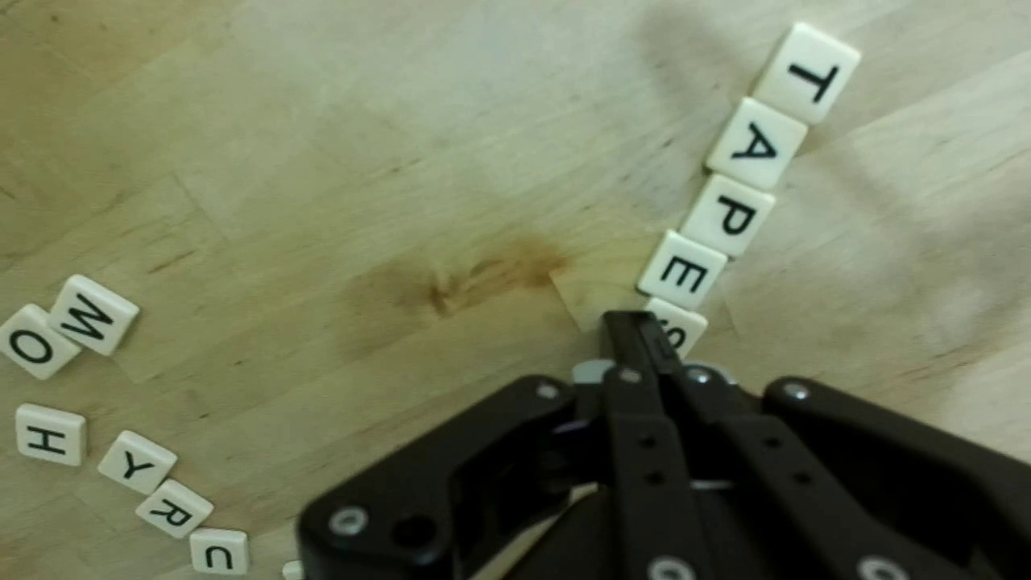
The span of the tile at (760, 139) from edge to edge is 19 mm.
